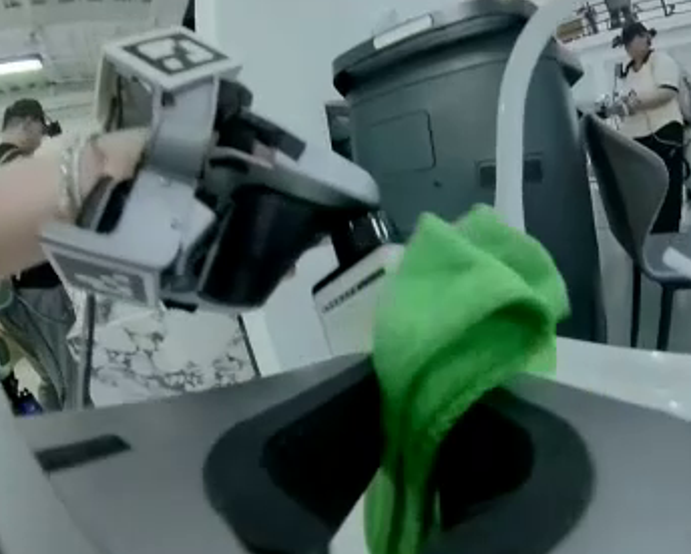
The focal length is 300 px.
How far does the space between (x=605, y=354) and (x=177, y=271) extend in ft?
1.285

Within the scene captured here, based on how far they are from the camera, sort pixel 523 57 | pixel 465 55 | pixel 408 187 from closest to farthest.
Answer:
pixel 523 57 < pixel 465 55 < pixel 408 187

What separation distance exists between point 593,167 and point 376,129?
1.744 ft

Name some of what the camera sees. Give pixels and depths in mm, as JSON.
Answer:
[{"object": "dispenser", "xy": [354, 284], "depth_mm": 183}, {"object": "cloth", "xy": [458, 322], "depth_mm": 78}]

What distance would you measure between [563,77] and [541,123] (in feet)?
0.402

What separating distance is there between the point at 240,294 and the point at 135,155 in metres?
0.096

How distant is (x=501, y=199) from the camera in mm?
152

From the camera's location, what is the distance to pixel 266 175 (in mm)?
163

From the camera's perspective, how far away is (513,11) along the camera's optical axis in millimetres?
326

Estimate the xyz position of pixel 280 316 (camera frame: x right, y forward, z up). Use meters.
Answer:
(-0.138, 0.667, -0.084)

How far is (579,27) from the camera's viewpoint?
2.805 m

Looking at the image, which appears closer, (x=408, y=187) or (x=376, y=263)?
(x=376, y=263)

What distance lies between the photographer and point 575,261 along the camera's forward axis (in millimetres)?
466

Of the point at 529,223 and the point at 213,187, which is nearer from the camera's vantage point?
the point at 213,187

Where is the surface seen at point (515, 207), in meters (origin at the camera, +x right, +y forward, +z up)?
(0.095, 0.150, 0.037)

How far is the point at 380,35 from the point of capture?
46.5 centimetres

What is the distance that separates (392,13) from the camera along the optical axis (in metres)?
1.503

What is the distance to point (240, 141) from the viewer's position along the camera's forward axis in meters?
0.162
